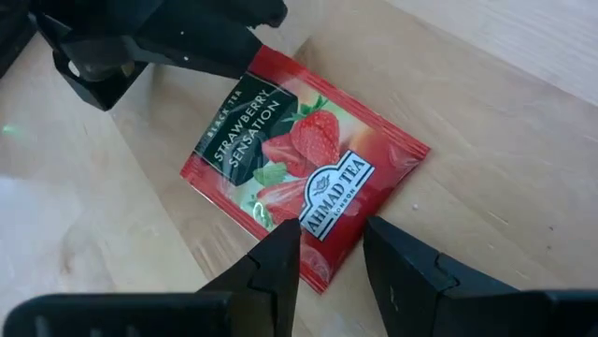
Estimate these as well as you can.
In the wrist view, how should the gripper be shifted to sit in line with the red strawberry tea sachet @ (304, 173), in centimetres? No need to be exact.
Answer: Left 1 centimetre; up 2 centimetres
